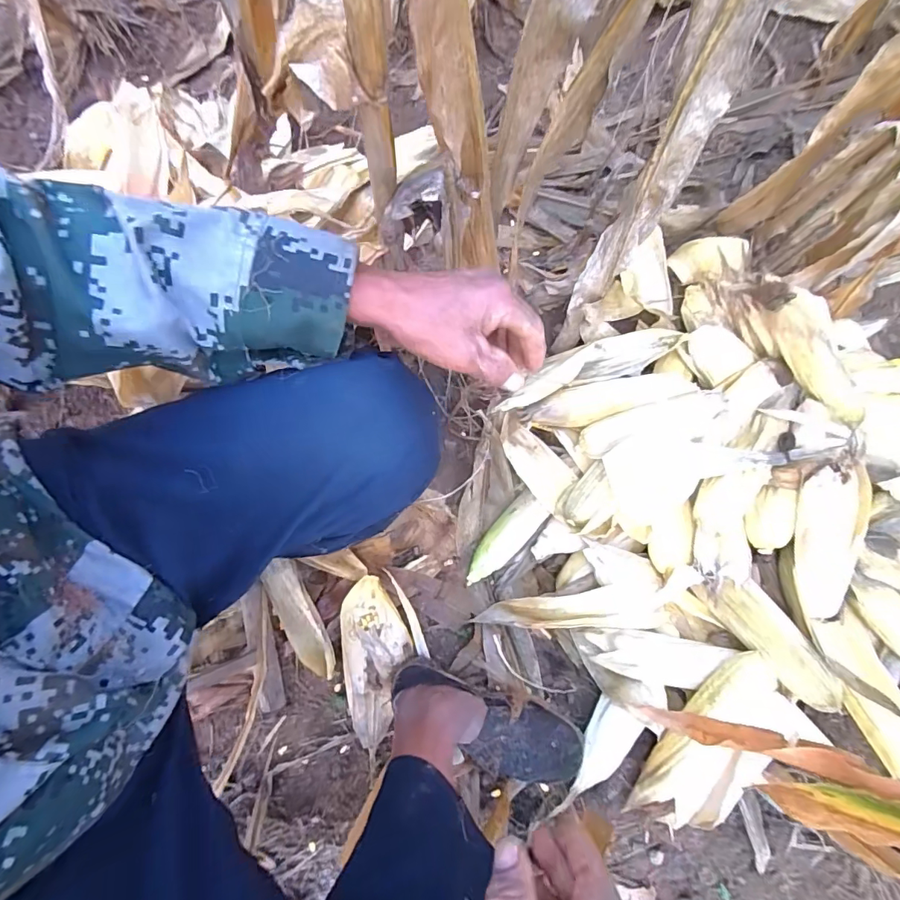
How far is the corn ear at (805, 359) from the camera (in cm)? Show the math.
Endpoints: (781, 282), (849, 426)
Real size ~ 22.3 cm
Size in pixels = sqrt((849 - 781)**2 + (426 - 282)**2) = 159 px
Focal length ~ 470 px
Distance = focal length * real size / size in pixels = 470 * 22.3 / 159 = 65.9 cm
